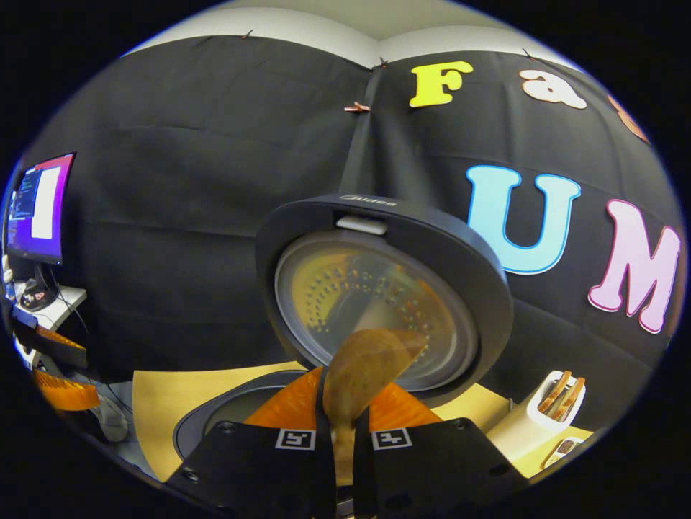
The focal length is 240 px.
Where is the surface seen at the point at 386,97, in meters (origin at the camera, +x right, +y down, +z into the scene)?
(0.188, -0.825, 0.784)

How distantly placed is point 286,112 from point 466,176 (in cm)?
84.1

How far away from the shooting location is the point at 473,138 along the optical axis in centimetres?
57.9

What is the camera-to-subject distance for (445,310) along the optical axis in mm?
135

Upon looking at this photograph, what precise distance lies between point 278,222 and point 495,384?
0.837 meters

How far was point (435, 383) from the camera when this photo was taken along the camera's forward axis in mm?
171

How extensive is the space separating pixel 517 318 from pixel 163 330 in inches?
52.08

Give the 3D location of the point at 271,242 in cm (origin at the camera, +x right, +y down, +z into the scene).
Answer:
(-6.0, -1.6, 18.3)

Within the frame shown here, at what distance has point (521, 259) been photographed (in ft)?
1.733

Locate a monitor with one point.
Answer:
(35, 209)

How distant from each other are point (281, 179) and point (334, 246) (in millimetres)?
933

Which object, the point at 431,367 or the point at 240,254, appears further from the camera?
the point at 240,254

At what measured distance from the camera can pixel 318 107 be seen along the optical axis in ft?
3.062

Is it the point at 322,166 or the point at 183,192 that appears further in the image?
the point at 322,166

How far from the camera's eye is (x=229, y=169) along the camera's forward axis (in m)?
0.782

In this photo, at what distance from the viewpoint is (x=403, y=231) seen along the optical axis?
0.114m

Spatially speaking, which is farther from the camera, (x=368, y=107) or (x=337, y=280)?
(x=368, y=107)

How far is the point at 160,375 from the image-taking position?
334 millimetres
